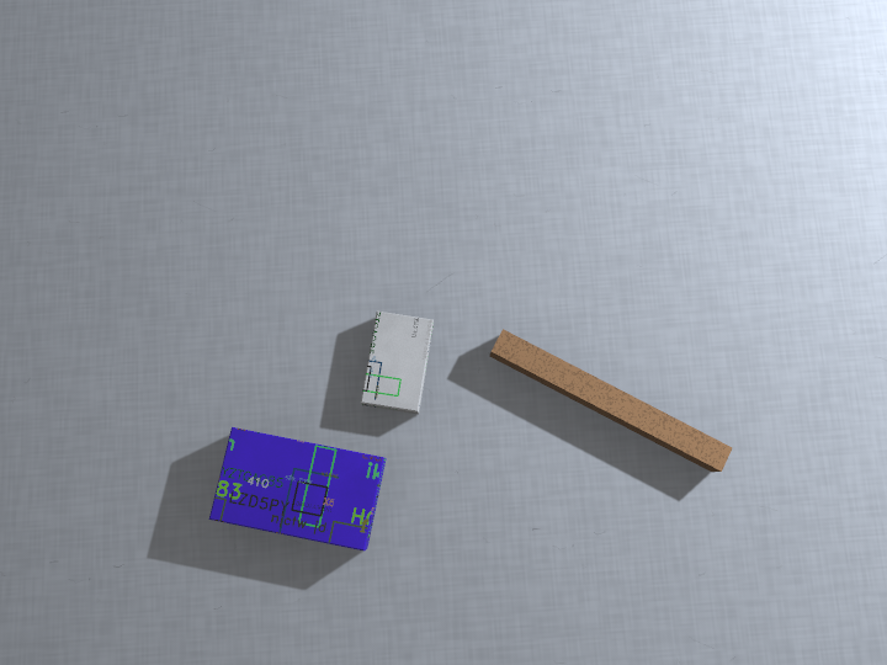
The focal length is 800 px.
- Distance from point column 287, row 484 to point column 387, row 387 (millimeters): 79 millimetres
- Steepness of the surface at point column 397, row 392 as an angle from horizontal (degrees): 0 degrees
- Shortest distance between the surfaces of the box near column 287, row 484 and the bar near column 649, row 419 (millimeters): 88 millimetres
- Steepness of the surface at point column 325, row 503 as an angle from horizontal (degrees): 0 degrees
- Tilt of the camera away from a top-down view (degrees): 11 degrees
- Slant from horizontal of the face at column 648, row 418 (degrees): 0 degrees
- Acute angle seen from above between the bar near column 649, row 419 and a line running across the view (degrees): 28 degrees
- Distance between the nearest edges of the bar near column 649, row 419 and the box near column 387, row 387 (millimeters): 37 millimetres
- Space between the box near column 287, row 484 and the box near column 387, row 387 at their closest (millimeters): 28 millimetres
